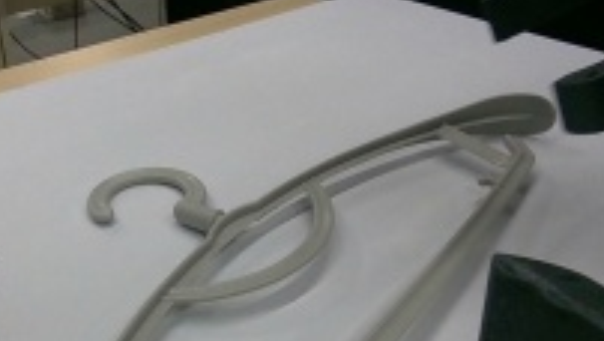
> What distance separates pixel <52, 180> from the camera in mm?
364 mm
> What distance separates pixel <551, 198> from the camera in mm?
386 mm
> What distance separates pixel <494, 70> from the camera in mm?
549 mm
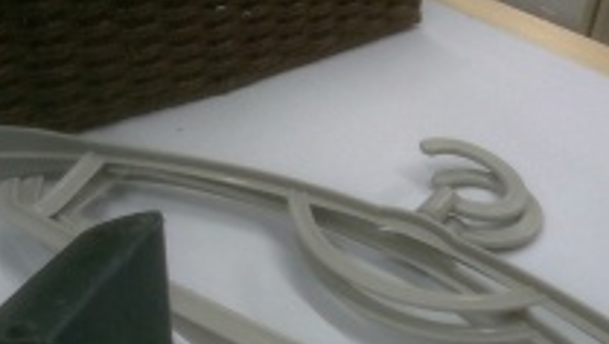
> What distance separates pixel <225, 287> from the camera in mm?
277 mm
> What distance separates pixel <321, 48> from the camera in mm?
451 mm
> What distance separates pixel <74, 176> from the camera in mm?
304 mm
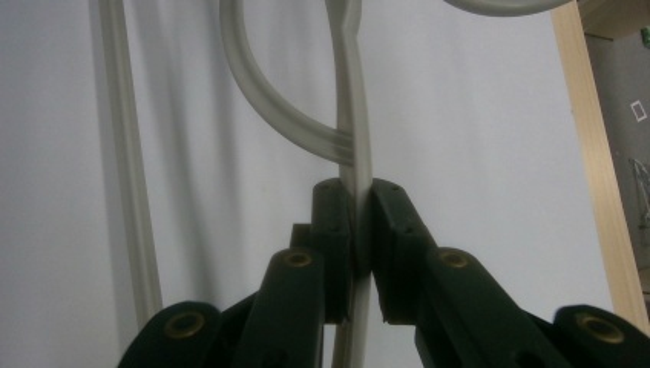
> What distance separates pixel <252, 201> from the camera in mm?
181 mm
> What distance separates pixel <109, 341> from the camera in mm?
146 mm
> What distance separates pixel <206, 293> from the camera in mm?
165 mm
